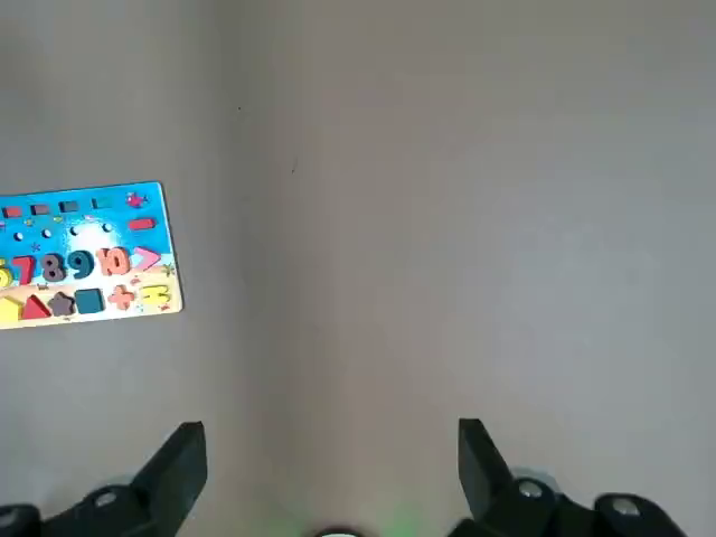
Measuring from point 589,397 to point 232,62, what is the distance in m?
0.668

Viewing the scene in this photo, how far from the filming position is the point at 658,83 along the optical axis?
0.539m

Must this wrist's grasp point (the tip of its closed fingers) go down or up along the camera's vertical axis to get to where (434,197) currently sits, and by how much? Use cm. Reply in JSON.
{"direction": "up", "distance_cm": 15.1}

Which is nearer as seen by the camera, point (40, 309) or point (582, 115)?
point (582, 115)

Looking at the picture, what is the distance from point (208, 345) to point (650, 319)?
62.0 centimetres

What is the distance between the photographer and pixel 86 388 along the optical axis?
0.627m

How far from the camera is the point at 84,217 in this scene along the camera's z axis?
575 millimetres

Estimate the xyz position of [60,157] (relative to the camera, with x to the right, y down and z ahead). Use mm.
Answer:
(-393, -149, 565)

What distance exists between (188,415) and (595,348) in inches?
23.39

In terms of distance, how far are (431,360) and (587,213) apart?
0.290 m

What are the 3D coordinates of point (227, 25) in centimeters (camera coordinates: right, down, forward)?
(-16.3, -30.4, 53.1)

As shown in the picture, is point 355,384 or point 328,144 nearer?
point 328,144

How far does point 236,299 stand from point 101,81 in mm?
327

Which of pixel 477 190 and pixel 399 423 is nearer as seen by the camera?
pixel 477 190

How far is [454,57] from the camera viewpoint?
1.759 feet

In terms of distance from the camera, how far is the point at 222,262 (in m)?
0.589

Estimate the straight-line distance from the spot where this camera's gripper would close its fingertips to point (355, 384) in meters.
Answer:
0.479

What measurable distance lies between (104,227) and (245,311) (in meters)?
0.218

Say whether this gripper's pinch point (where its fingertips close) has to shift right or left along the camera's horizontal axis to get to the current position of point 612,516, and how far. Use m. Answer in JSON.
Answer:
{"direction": "right", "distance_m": 0.060}

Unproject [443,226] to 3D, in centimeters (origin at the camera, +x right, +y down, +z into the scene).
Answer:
(11.2, -5.9, 57.7)

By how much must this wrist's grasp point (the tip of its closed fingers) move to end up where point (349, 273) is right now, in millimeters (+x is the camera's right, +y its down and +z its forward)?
(-5, -51, 435)

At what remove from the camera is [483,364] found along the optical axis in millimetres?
614

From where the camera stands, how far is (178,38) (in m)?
0.535

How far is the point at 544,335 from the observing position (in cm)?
60.4

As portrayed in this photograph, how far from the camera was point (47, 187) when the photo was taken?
0.572m
